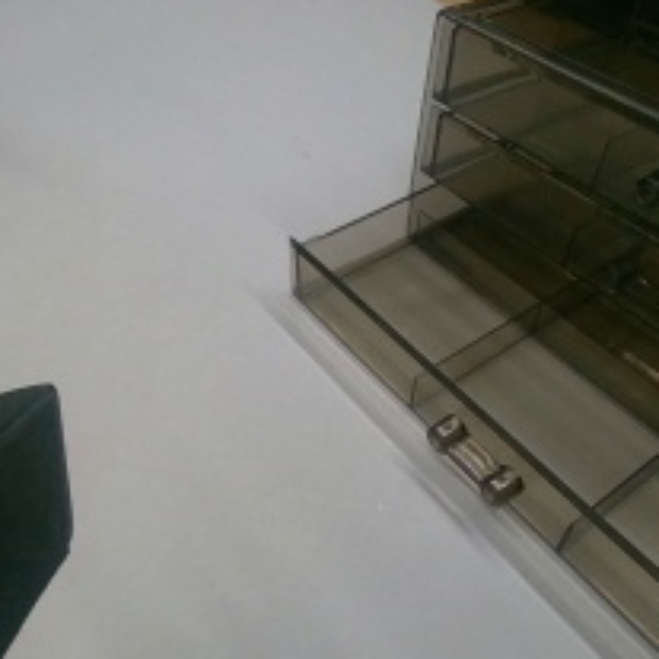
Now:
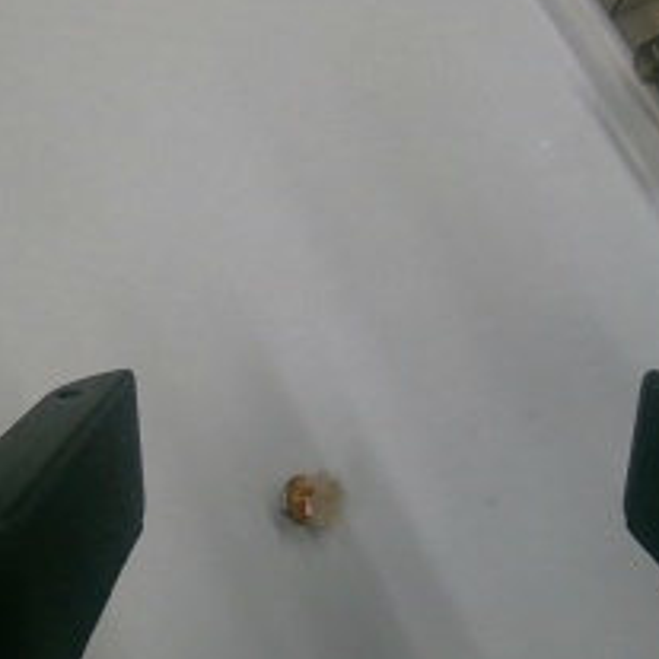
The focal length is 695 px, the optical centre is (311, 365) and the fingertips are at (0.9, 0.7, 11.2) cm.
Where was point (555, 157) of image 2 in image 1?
[390, 516]
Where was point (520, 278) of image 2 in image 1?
[382, 617]
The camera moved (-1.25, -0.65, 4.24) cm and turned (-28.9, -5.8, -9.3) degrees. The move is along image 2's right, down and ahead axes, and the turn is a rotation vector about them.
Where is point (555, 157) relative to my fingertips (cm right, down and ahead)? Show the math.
In image 1: (390, 516)
Lens distortion: small
Without the rotation = (390, 516) rotated by (28.9, 5.8, 9.3) degrees = (468, 176)
Disparity in x = 468 − 555 = -87 px
Pixels from centre = 468 − 311 = 157 px
Depth = (focal length × move right − pixels from centre × move ahead) ÷ disparity = (695 × (-1.25) − 157 × 4.24) ÷ (-87) = (-868.75 − 665.68) ÷ (-87) = -1534.43 ÷ (-87) = 17.6 cm
Right of the camera = (x − centre x) × depth ÷ focal length = (555 − 311) × 17.6 ÷ 695 = 6.2 cm
Down from the camera = (y − centre y) × depth ÷ focal length = (157 − 365) × 17.6 ÷ 695 = -5.3 cm
Offset = (right, down, depth) − fingertips = (6.2, -5.3, 17.6) − (0.9, 0.7, 11.2) = (5.3, -6.0, 6.4) cm
Between the fingers? no
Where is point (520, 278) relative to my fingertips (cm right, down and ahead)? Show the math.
In image 1: (382, 617)
Lens distortion: small
Without the rotation = (382, 617) rotated by (28.9, 5.8, 9.3) degrees = (437, 271)
Disparity in x = 437 − 520 = -83 px
Pixels from centre = 437 − 311 = 126 px
Depth = (focal length × move right − pixels from centre × move ahead) ÷ disparity = (695 × (-1.25) − 126 × 4.24) ÷ (-83) = (-868.75 − 534.24) ÷ (-83) = -1402.99 ÷ (-83) = 16.9 cm
Right of the camera = (x − centre x) × depth ÷ focal length = (520 − 311) × 16.9 ÷ 695 = 5.1 cm
Down from the camera = (y − centre y) × depth ÷ focal length = (278 − 365) × 16.9 ÷ 695 = -2.1 cm
Offset = (right, down, depth) − fingertips = (5.1, -2.1, 16.9) − (0.9, 0.7, 11.2) = (4.2, -2.8, 5.7) cm
Between the fingers? no
